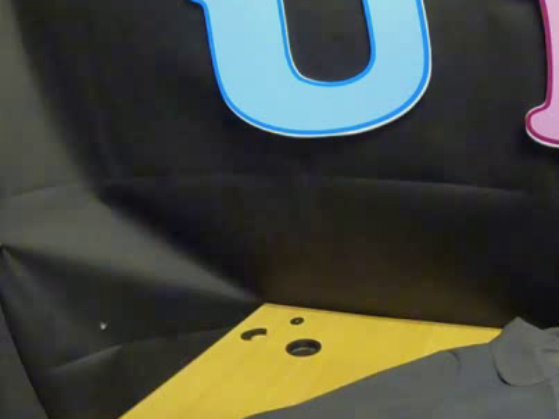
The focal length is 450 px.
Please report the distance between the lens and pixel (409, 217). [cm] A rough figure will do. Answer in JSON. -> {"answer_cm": 58}
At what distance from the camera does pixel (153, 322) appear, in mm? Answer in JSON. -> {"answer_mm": 783}
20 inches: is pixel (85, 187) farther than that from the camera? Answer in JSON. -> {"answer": true}
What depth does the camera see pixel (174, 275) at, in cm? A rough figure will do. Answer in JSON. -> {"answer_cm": 78}
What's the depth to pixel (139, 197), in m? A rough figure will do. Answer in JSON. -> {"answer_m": 0.75}
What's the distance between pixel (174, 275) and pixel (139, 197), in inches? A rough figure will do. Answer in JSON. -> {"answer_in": 7}
